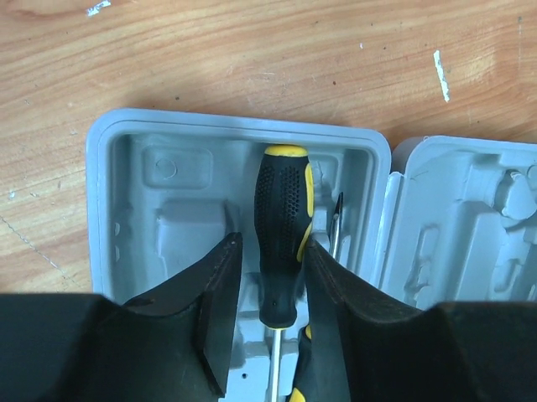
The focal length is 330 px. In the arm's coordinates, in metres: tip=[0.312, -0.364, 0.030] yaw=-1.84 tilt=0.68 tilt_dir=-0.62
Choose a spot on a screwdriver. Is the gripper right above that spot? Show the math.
Screwdriver: at (284, 186)
Spot straight below the gripper: (271, 244)
Offset right in the image ~ 0.002 m
Offset up in the image ~ 0.029 m
Image right, in the arm's axes = (cos(yaw), sin(yaw)) = (cos(-1.84), sin(-1.84)) = (-0.266, -0.964)
Image up, in the arm's axes = (-sin(yaw), cos(yaw)) = (0.964, -0.266)
Move = offset right * image right + offset up * image up = 0.002 * (-0.266, -0.964) + 0.029 * (0.964, -0.266) = (0.027, -0.010) m
New position = tip + move = (0.312, -0.364) + (0.027, -0.010) = (0.339, -0.374) m
Distance to move = sqrt(0.027**2 + (-0.010)**2) = 0.029 m
Lined up (within 0.02 m)? 0.029 >= 0.02, so no
